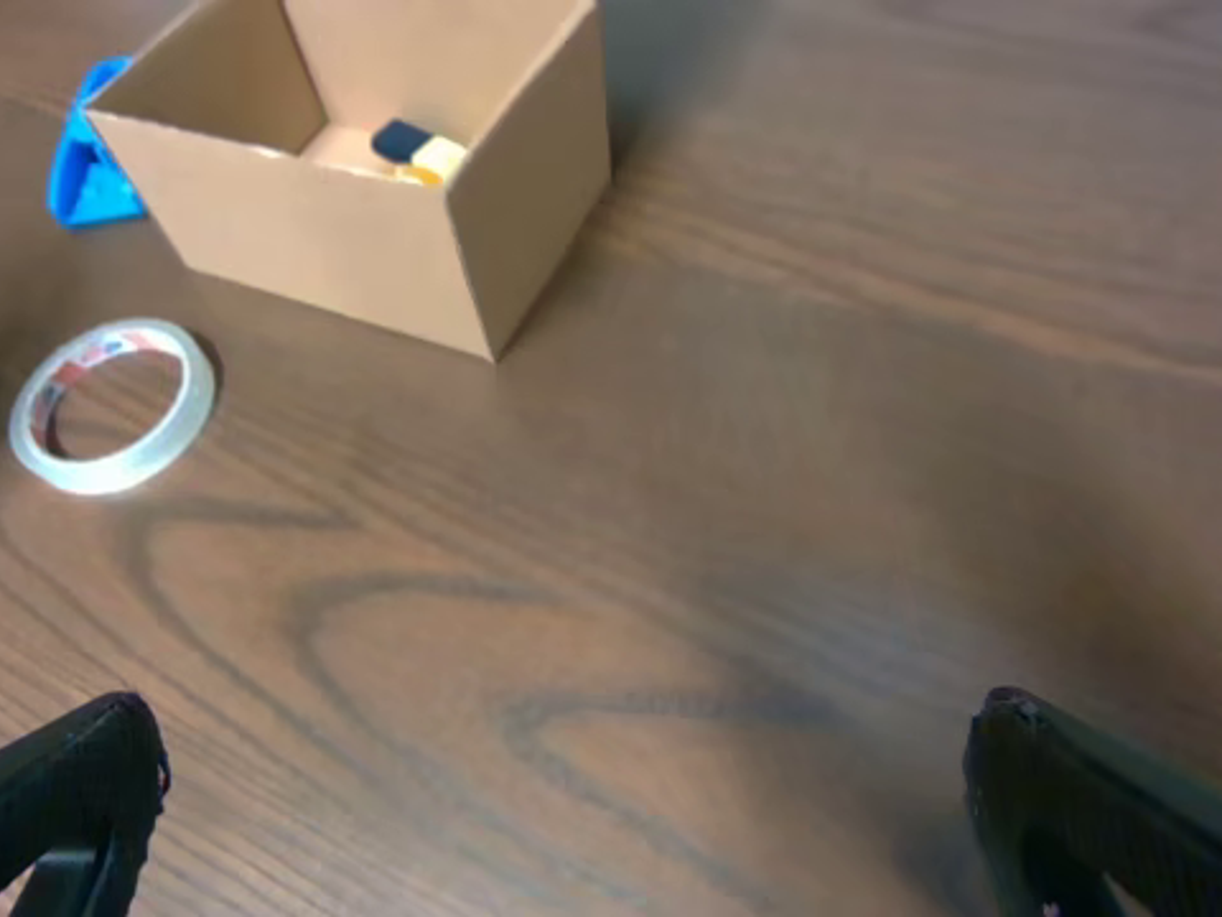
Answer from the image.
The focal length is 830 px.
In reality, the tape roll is 3.7 inches wide.
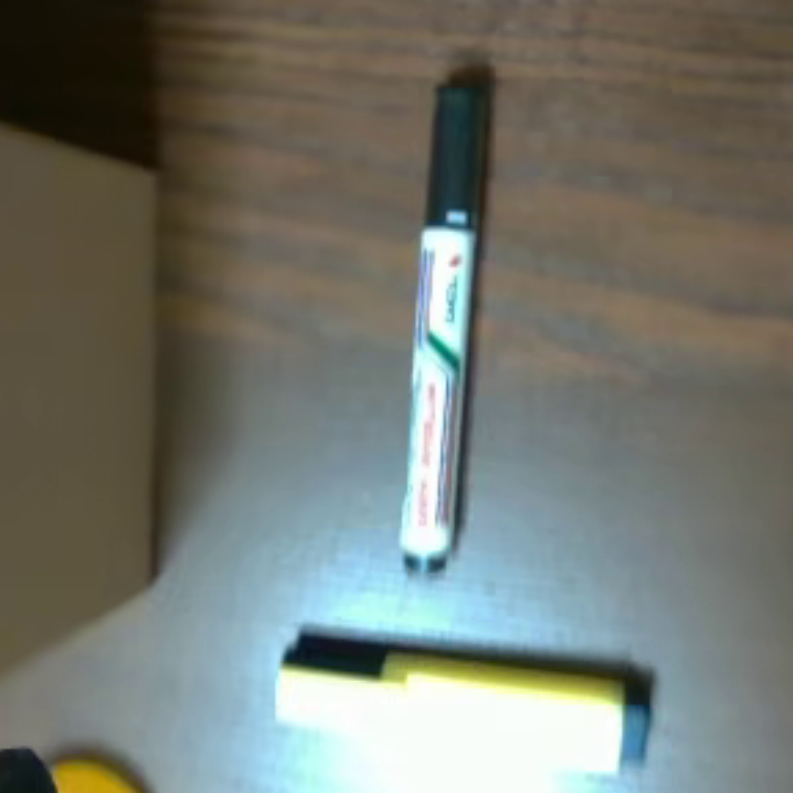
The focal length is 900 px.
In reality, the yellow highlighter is 1.2 inches wide.
